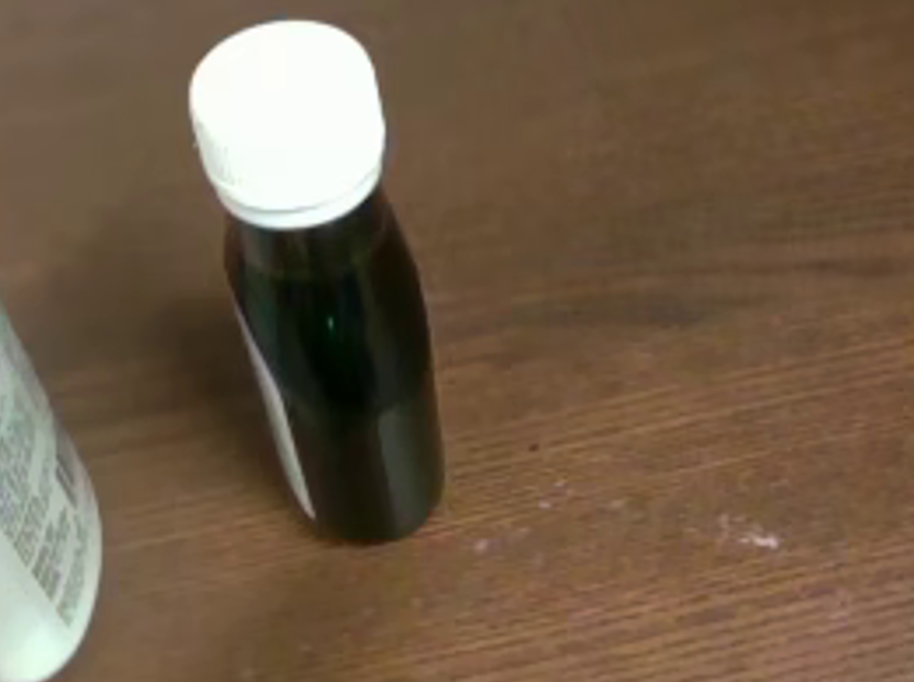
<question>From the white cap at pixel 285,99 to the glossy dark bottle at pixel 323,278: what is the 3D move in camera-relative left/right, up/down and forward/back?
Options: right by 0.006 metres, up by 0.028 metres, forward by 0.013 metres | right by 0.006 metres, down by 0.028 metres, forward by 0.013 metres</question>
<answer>right by 0.006 metres, down by 0.028 metres, forward by 0.013 metres</answer>
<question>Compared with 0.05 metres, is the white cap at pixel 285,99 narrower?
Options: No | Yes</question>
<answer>Yes</answer>
